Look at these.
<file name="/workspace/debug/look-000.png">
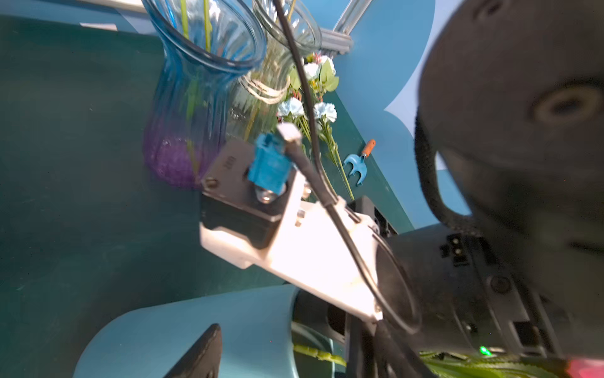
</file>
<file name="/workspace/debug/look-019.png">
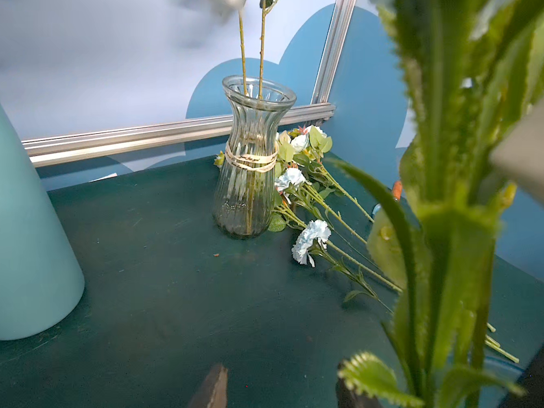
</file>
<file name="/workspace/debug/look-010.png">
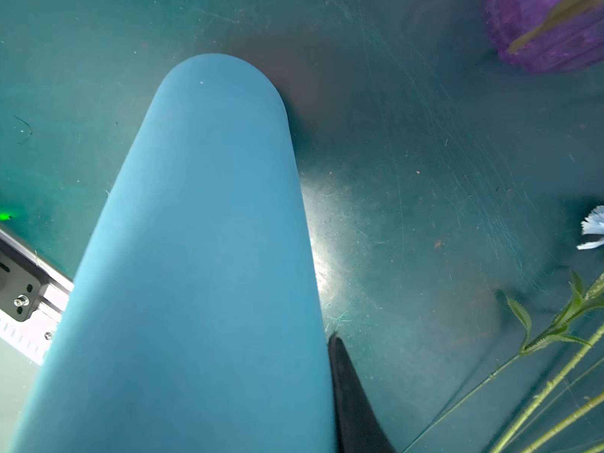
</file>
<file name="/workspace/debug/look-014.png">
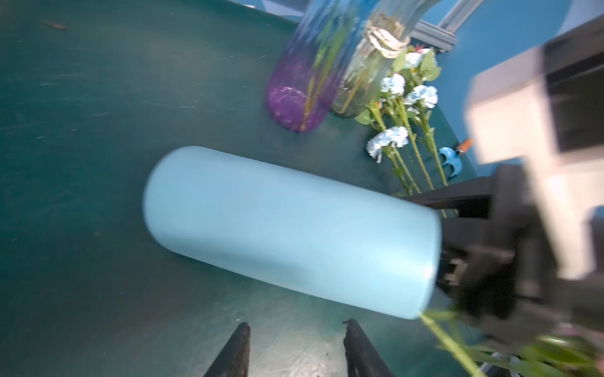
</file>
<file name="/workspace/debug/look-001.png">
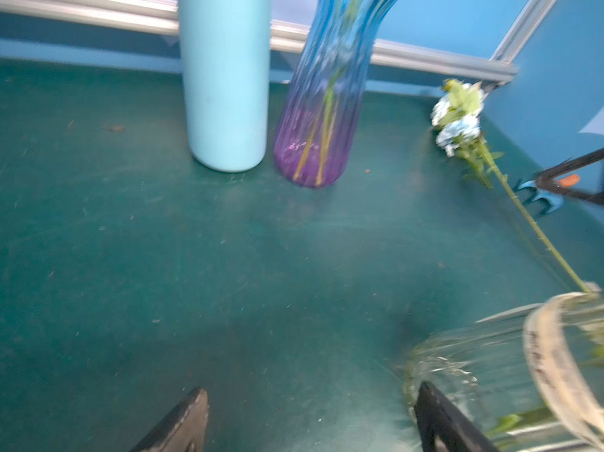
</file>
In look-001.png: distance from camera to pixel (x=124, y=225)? ~25.7 cm
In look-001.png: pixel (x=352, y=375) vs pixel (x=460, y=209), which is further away pixel (x=460, y=209)
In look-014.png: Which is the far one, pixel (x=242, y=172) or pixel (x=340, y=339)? pixel (x=340, y=339)
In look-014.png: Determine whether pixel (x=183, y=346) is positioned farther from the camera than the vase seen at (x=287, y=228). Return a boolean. true
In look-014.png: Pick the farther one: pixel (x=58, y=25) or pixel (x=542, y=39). pixel (x=542, y=39)
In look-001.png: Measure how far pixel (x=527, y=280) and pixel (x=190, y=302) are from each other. ~43.6 cm
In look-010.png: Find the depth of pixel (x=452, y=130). ~21.1 cm
